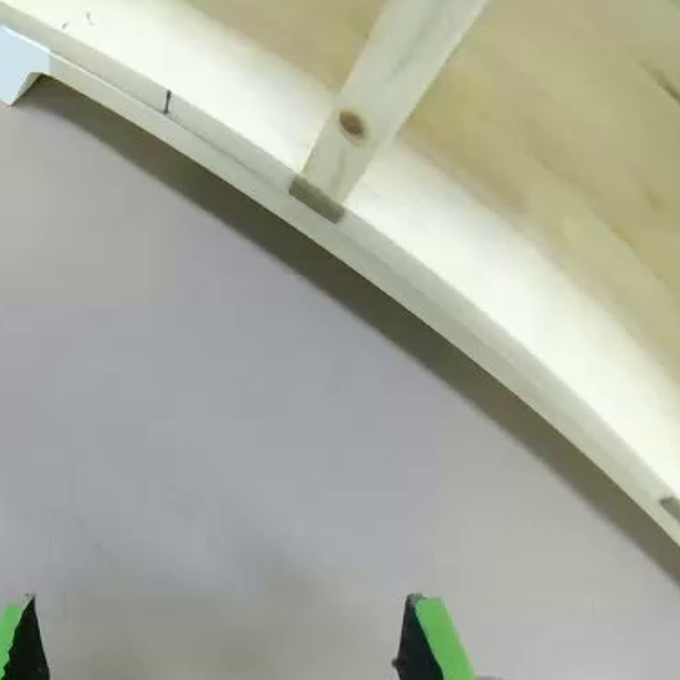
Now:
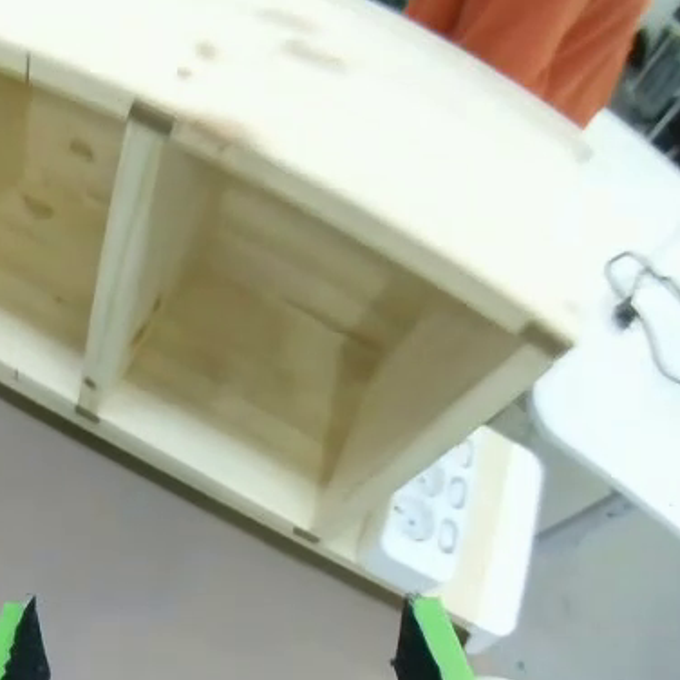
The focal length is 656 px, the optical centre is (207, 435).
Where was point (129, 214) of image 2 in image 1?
out of view
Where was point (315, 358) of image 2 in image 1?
out of view
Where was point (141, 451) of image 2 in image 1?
[418, 292]
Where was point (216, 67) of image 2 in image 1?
out of view
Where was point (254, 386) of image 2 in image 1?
[620, 206]
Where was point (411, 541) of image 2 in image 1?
out of view
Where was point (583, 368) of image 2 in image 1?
out of view
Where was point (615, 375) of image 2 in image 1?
out of view
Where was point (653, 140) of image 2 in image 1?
out of view
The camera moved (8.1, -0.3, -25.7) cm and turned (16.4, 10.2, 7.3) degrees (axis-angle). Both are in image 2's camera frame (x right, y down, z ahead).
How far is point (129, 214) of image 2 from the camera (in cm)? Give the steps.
Match in image 1: out of view, so can't triangulate
Estimated depth ~ 30.7 cm
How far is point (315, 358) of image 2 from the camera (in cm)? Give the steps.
Match in image 1: out of view, so can't triangulate
Estimated depth ~ 55.4 cm
